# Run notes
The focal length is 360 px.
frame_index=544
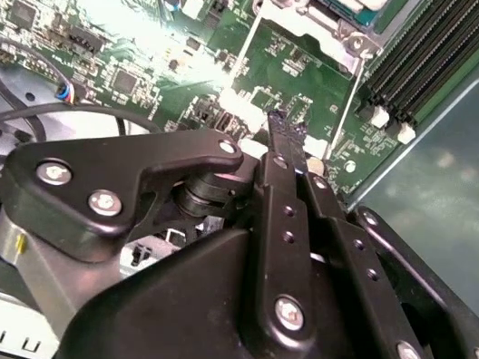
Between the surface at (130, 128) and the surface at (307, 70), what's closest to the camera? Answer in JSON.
{"value": "surface at (307, 70)"}

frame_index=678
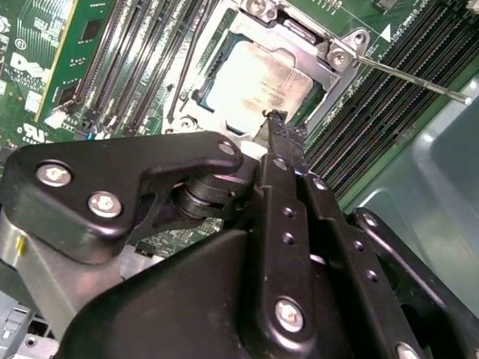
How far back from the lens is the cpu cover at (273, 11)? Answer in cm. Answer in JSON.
{"value_cm": 15.9}

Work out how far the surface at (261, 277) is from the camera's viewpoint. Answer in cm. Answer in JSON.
{"value_cm": 6.9}

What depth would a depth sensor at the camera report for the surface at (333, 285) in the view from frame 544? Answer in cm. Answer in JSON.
{"value_cm": 8.7}

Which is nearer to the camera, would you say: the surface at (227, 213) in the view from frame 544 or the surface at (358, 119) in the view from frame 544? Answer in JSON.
{"value": "surface at (227, 213) in the view from frame 544"}

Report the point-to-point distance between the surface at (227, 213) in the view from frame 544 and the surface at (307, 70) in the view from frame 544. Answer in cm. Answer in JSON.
{"value_cm": 11.6}

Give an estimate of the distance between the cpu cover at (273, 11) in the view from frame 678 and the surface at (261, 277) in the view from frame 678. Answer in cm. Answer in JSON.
{"value_cm": 13.1}

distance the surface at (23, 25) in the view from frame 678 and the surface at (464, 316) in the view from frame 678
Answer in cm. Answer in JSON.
{"value_cm": 20.6}

